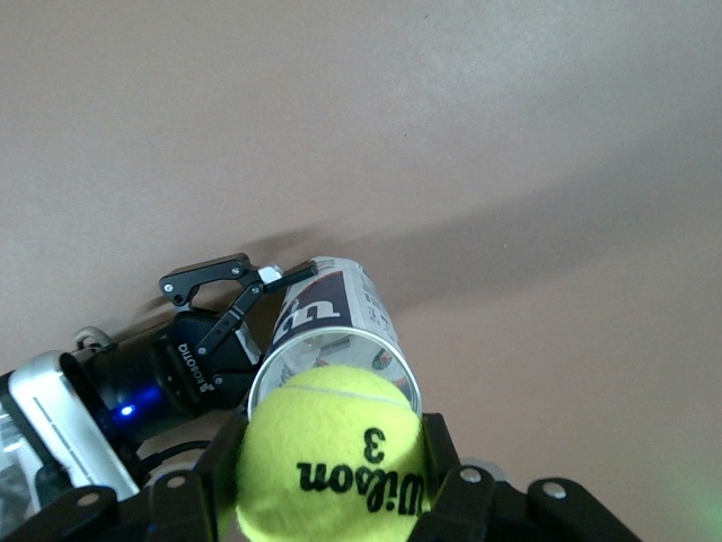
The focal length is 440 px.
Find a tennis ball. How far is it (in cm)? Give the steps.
Pixel: (332, 465)
Endpoints: (239, 453), (423, 453)
Size in the image = 423 - 239 = 184 px
Physical size ≈ 5.6 cm
Depth = focal length * physical size / size in the image = 440 * 5.6 / 184 = 13.4 cm
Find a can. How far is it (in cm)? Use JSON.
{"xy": [334, 321], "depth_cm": 18.9}
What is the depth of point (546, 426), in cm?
44.0
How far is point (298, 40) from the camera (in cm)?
34.4
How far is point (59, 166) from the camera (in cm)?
35.2
